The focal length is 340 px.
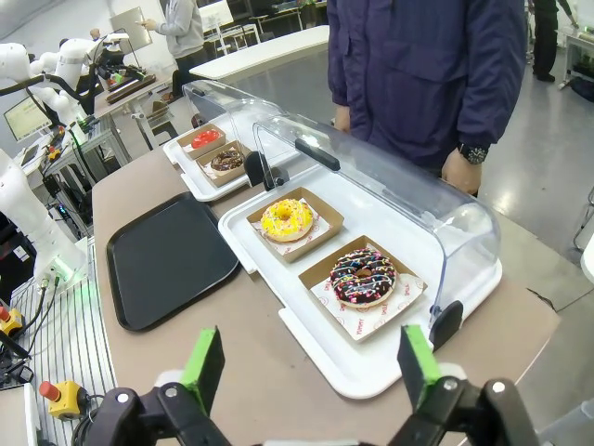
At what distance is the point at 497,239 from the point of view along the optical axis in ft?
1.156

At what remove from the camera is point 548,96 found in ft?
7.872

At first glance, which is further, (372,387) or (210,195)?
(210,195)

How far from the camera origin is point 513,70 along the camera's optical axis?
0.472 meters

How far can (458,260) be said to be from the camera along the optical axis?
1.031ft

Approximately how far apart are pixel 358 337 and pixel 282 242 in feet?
0.756

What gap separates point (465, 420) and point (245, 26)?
4.872 meters

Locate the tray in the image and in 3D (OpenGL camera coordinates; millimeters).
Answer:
(171,258), at (-254, -58, -639)

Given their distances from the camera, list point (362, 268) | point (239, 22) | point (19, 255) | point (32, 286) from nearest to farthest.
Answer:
point (362, 268) → point (32, 286) → point (19, 255) → point (239, 22)

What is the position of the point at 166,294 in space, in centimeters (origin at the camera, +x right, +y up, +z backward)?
(-23.9, -11.7, -57.3)

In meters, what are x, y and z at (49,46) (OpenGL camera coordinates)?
(-4.277, 3.153, -3.988)

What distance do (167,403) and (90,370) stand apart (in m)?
0.755

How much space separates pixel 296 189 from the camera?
0.655m

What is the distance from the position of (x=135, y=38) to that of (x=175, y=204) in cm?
538.9

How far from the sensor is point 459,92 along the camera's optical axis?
0.580 metres

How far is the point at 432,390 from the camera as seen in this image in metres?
0.094

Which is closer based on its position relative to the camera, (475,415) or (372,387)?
(475,415)

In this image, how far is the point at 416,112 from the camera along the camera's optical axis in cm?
65.3
